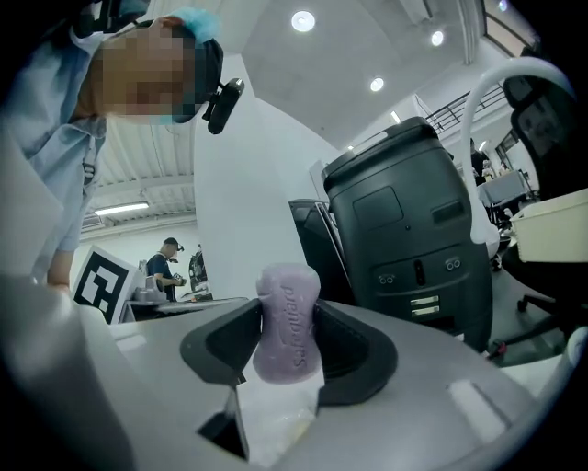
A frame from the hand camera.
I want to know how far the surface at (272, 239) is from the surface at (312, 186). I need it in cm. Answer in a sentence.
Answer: In the real scene, the surface at (272, 239) and the surface at (312, 186) are separated by 175.5 centimetres, point to point.
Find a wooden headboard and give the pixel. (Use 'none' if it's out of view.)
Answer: none
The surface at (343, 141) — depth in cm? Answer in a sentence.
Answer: The z-distance from the camera to the surface at (343, 141) is 520.3 centimetres.
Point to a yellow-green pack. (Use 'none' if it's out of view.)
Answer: none
